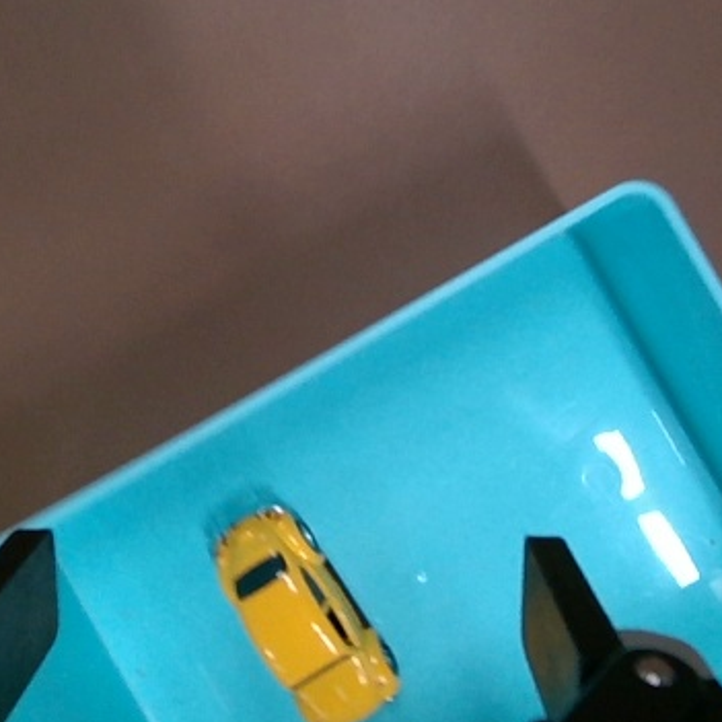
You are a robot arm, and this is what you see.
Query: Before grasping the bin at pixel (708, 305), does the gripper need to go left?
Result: Nope
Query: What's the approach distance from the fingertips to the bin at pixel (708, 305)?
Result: Around 123 mm forward.
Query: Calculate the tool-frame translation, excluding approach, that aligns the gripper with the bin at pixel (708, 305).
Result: Move the gripper 141 mm right and 30 mm up.
